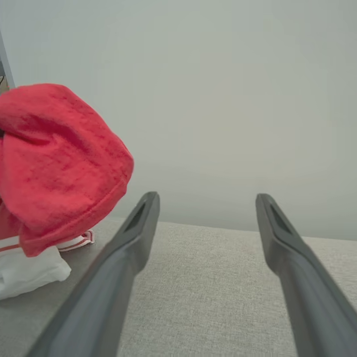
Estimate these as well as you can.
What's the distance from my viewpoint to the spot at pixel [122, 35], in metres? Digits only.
0.545
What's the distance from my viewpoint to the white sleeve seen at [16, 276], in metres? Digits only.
0.264
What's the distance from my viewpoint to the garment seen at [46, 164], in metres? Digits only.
0.196
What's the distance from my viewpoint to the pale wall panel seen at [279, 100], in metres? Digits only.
0.478
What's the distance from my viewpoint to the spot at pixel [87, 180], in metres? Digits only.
0.206
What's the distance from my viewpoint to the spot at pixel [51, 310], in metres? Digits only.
0.273
